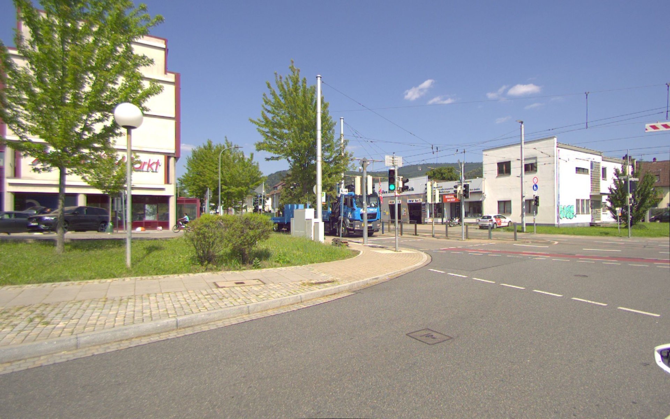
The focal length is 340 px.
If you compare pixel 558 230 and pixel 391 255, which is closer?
pixel 391 255

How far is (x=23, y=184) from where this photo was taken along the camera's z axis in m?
29.3

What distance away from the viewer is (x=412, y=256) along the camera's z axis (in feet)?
37.8

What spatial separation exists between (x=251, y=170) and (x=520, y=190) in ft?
87.1

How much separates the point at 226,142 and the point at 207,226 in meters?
36.6

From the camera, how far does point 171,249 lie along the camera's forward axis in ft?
31.4

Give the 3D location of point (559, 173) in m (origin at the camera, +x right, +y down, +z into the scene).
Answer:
(22.93, -3.88, 35.50)

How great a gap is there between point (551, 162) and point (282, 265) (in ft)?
116

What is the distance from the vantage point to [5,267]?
6.89 m

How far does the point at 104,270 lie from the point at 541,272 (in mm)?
10316

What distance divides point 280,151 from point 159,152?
17.6 m

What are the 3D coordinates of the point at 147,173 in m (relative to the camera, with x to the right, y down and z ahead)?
(-18.87, -3.72, 34.02)

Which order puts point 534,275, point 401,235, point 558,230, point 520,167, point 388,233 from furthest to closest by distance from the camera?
point 520,167 → point 558,230 → point 388,233 → point 401,235 → point 534,275

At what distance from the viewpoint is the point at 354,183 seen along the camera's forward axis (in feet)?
55.5

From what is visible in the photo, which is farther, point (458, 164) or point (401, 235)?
point (401, 235)

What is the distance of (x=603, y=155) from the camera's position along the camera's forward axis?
1726 inches

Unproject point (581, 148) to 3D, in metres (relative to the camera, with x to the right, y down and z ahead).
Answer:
(26.90, -6.71, 37.85)

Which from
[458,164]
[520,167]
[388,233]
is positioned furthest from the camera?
[520,167]

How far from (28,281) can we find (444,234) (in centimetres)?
2126

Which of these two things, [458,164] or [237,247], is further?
[458,164]

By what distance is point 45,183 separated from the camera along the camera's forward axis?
98.7 ft

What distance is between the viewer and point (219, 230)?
321 inches

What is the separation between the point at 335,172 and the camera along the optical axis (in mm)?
23418
